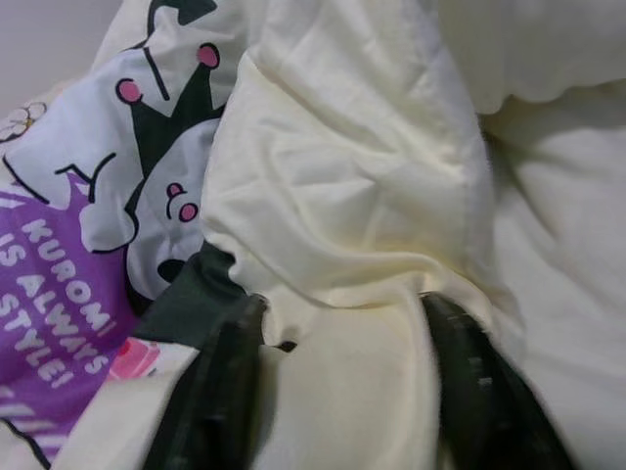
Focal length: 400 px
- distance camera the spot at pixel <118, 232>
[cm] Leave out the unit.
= 22.3
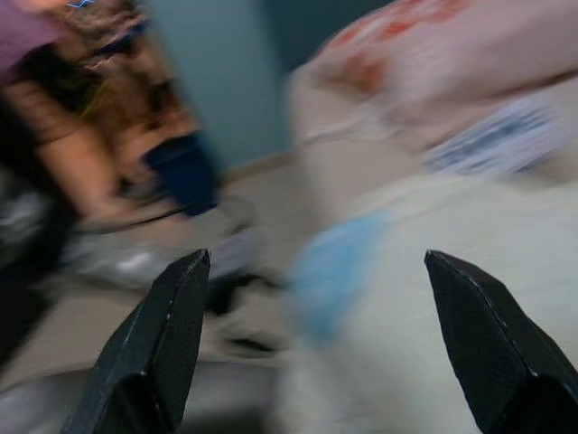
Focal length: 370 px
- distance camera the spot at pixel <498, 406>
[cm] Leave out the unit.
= 7.5
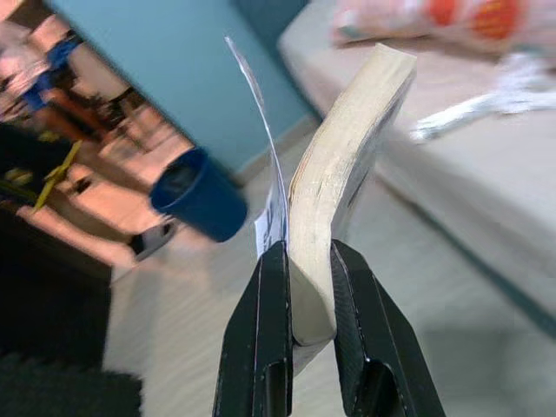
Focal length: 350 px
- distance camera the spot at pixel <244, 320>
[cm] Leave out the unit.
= 7.4
